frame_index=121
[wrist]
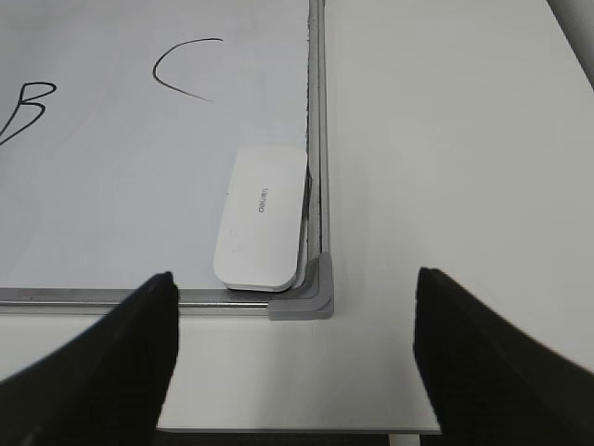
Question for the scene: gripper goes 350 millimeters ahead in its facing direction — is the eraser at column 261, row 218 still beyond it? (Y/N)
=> N.
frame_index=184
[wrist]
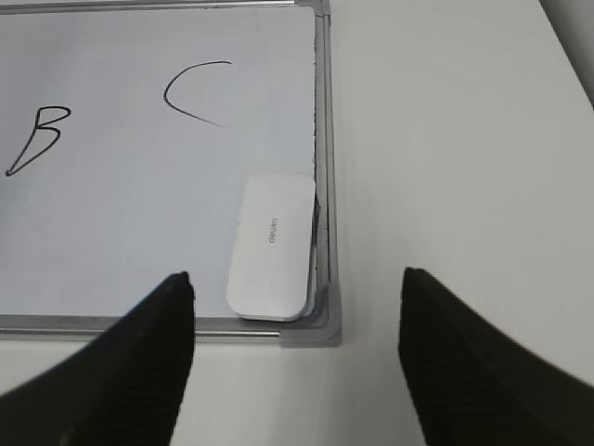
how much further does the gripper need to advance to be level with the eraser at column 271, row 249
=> 202 millimeters.
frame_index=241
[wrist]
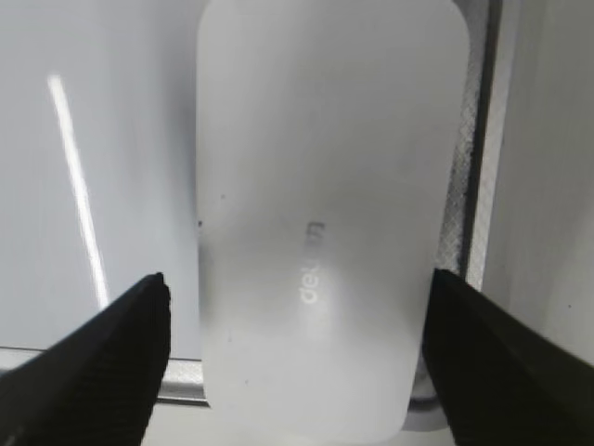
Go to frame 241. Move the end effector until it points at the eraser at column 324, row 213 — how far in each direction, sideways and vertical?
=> Right 7 millimeters and up 27 millimeters.
